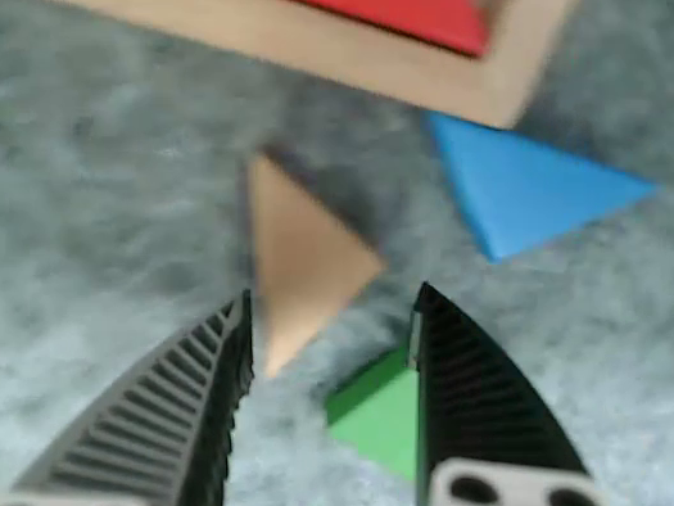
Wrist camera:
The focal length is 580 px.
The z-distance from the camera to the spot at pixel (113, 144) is 4.1 inches.
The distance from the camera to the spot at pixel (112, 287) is 4.7 inches.
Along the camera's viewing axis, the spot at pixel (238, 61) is 4.0 inches out.
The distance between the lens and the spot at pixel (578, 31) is 4.4 inches.
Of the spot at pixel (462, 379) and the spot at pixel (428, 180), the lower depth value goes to the spot at pixel (462, 379).
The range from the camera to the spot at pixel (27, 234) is 4.3 inches.
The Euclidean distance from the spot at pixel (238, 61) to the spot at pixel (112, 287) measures 2.1 inches.
